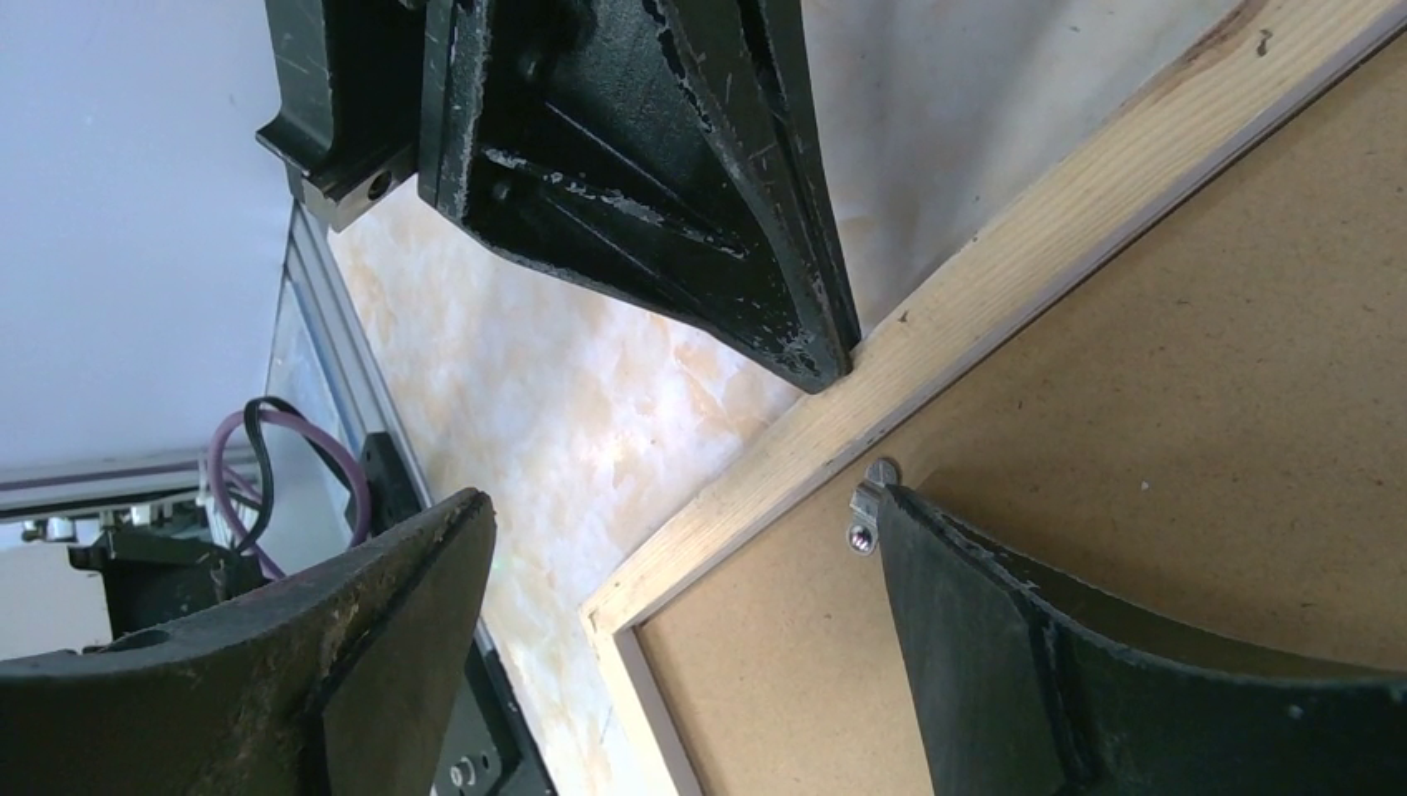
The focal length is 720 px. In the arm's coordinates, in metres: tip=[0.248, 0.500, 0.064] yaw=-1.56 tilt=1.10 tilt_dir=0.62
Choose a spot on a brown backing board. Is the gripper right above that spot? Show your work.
Brown backing board: at (1170, 443)
Spot straight below the gripper: (765, 488)
Gap right in the image ~ 0.079 m
Gap up in the image ~ 0.017 m
Image right, in the arm's axes = (cos(yaw), sin(yaw)) = (cos(-1.56), sin(-1.56)) = (0.011, -1.000)
Image up, in the arm's axes = (-sin(yaw), cos(yaw)) = (1.000, 0.011)
Move = gap right * image right + gap up * image up = 0.079 * (0.011, -1.000) + 0.017 * (1.000, 0.011) = (0.018, -0.079) m
New position = tip + move = (0.248, 0.500) + (0.018, -0.079) = (0.266, 0.421) m
Distance to move = sqrt(0.018**2 + (-0.079)**2) = 0.081 m
Lined up (within 0.02 m)? 0.081 >= 0.02, so no
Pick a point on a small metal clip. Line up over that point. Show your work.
Small metal clip: at (881, 473)
Spot straight below the gripper: (765, 488)
Gap right in the image ~ 0.026 m
Gap up in the image ~ 0.006 m
Image right, in the arm's axes = (cos(yaw), sin(yaw)) = (cos(-1.56), sin(-1.56)) = (0.011, -1.000)
Image up, in the arm's axes = (-sin(yaw), cos(yaw)) = (1.000, 0.011)
Move = gap right * image right + gap up * image up = 0.026 * (0.011, -1.000) + 0.006 * (1.000, 0.011) = (0.006, -0.026) m
New position = tip + move = (0.248, 0.500) + (0.006, -0.026) = (0.254, 0.474) m
Distance to move = sqrt(0.006**2 + (-0.026)**2) = 0.027 m
Lined up before moving (within 0.02 m)? 0.027 >= 0.02, so no
